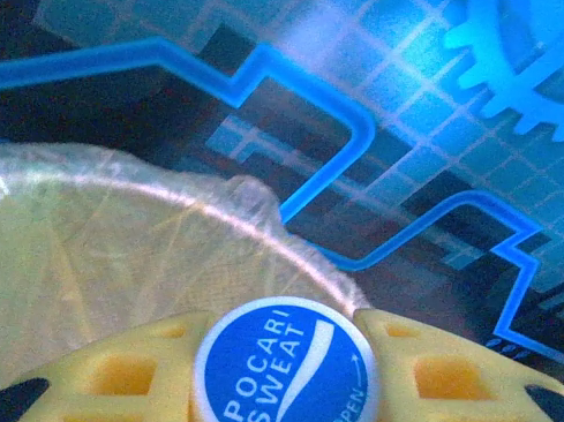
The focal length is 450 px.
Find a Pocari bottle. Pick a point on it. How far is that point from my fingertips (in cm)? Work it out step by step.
Where the fingertips would meet: at (284, 333), depth ≈ 9.3 cm
Pocari bottle: at (286, 377), depth ≈ 7.0 cm
Forward = object depth − fingertip depth = 7.0 − 9.3 = -2.3 cm
Right of the fingertips ≈ 0.0 cm
Down from the fingertips ≈ -0.2 cm
Total distance = √(forward² + right² + down²) = √((-2.3)² + 0.0² + (-0.2)²) = 2.3 cm
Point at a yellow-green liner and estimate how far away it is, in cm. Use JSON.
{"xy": [82, 262], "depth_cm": 17.1}
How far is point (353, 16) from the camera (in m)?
0.268
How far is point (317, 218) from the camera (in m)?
0.393
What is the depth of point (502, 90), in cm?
31.4
